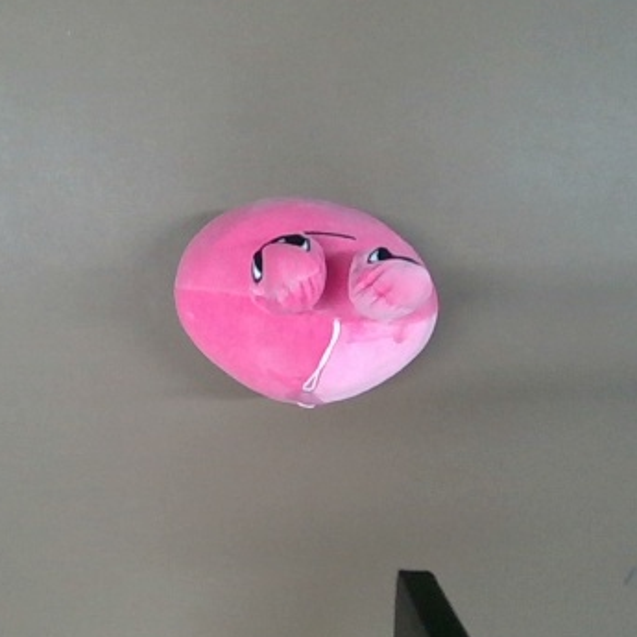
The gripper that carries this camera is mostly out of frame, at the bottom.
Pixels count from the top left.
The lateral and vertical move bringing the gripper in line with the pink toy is 0.05 m to the right and 0.07 m up.
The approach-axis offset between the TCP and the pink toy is 0.25 m.
